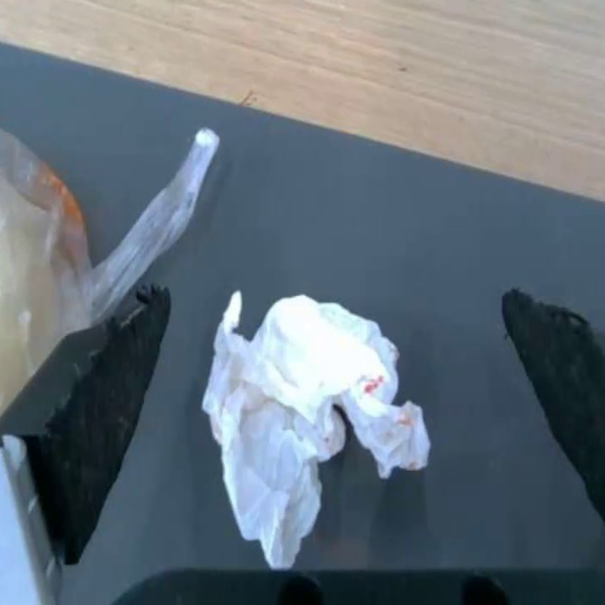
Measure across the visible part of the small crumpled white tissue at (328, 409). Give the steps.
Physical span ≈ 4.9 cm
Opposite edges: (217, 443), (397, 388)
Apparent span = √((397 − 217)² + (443 − 388)²) = 188 px
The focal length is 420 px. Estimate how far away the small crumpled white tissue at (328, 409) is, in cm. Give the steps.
Depth = focal length × physical span / apparent span = 420 × 4.9 / 188 = 10.9 cm
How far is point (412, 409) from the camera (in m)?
0.108
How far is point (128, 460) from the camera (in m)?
0.127
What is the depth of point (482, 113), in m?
0.234
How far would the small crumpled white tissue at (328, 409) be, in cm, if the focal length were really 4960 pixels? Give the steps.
Depth = focal length × physical span / apparent span = 4960 × 4.9 / 188 = 129.3 cm
